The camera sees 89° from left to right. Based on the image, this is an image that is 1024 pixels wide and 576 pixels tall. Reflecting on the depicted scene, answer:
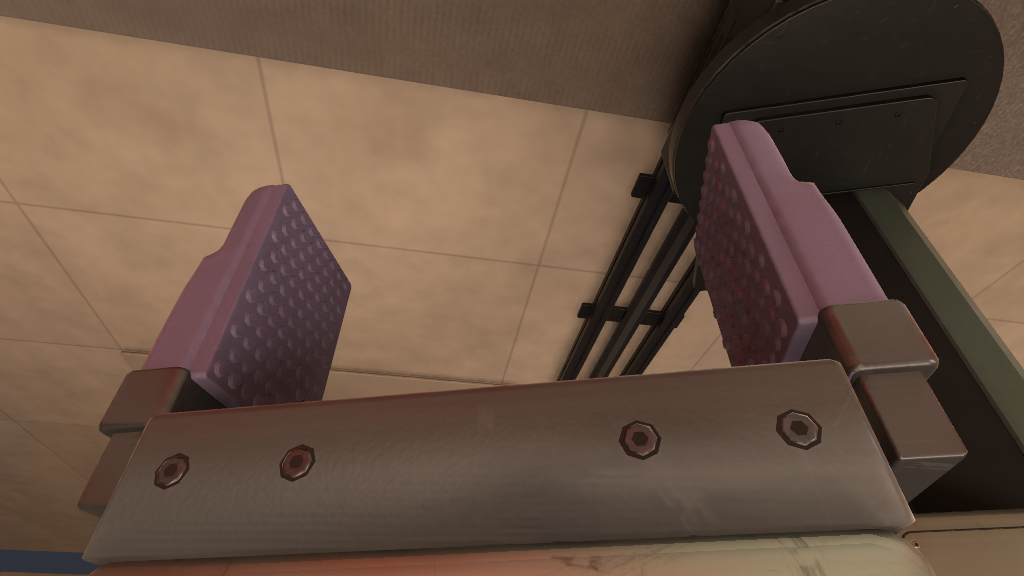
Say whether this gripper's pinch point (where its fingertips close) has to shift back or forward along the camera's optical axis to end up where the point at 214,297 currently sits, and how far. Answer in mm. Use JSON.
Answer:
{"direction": "back", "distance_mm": 31}

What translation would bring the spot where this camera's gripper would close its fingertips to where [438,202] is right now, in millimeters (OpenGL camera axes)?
(-163, 174, -1040)

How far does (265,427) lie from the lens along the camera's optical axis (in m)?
0.071

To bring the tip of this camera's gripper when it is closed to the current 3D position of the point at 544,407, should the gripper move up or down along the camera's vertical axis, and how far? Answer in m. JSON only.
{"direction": "down", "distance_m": 0.033}

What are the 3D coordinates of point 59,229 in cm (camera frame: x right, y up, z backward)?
(-107.1, 13.8, -123.4)

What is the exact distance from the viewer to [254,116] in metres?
1.006

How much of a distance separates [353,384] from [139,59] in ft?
3.670

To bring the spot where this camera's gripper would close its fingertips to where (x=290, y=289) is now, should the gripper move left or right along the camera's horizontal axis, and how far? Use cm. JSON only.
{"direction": "left", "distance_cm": 4.8}

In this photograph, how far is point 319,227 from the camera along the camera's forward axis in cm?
122.9

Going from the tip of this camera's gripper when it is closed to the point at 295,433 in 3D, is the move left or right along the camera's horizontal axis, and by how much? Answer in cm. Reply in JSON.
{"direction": "left", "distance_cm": 2.7}

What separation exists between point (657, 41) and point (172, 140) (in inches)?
37.41

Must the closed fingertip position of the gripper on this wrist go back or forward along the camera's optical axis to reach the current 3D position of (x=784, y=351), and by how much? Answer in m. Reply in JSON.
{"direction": "back", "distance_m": 0.047}

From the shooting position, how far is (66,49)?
90.7 cm

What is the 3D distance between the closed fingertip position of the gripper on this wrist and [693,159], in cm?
74.1

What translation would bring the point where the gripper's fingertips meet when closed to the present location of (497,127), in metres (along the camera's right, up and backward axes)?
(-0.027, 0.297, -0.894)

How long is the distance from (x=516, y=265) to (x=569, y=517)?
1.274m

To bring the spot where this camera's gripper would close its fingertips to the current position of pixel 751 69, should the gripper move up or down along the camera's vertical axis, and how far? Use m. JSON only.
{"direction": "up", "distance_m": 0.269}

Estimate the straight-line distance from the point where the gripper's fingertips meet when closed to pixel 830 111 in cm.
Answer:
76.4

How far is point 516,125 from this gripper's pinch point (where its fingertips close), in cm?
94.0

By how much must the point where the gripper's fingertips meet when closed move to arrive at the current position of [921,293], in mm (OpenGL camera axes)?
(536, -25, -549)
